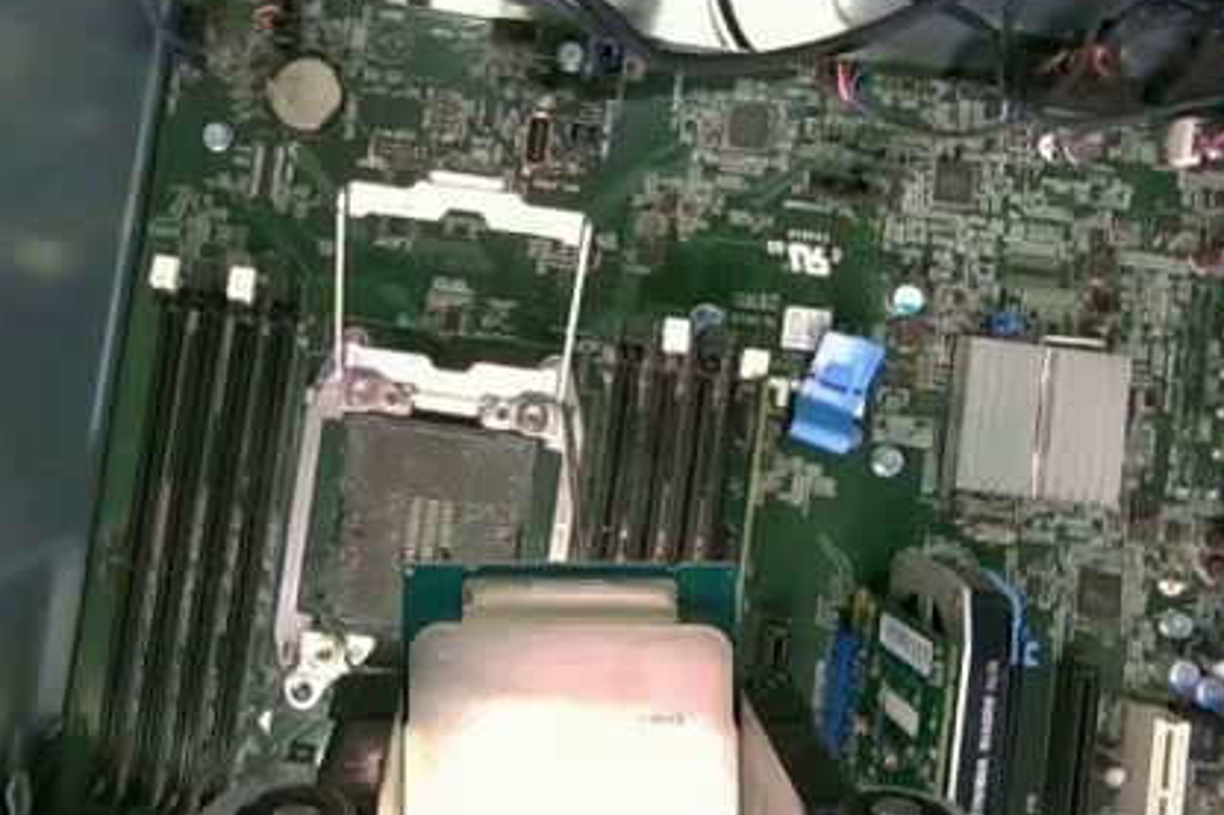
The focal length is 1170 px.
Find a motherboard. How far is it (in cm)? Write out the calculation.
Location: (492, 292)
Endpoints: (115, 393), (1223, 458)
Span in the image = √((1223 − 115)² + (458 − 393)²) = 1110 px
True span ≈ 30.3 cm
Depth = focal length × true span ÷ span in the image = 1170 × 30.3 ÷ 1110 = 31.9 cm
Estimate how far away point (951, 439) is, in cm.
31.1
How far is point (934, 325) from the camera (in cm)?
31.9
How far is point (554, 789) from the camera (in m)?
0.15
